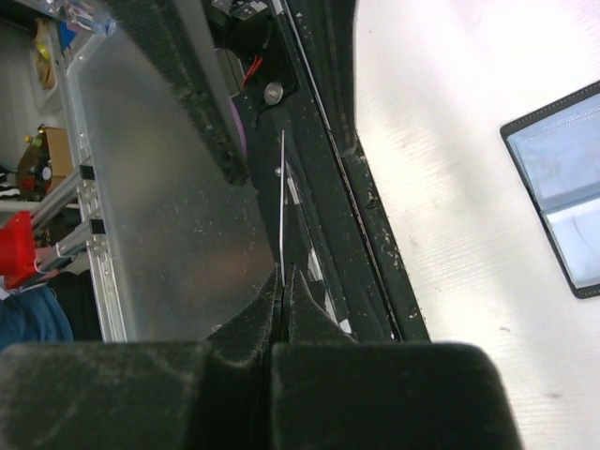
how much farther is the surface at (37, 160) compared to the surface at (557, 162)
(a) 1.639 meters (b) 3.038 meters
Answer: a
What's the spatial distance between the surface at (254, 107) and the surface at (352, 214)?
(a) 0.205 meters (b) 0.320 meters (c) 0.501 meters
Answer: a
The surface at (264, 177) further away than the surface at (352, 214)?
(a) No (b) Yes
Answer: b
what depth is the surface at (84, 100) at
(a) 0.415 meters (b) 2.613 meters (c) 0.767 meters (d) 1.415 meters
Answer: c
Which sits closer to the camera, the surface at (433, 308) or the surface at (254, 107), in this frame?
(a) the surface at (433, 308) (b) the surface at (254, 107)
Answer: a
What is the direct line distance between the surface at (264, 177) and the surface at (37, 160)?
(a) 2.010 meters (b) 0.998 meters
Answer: a
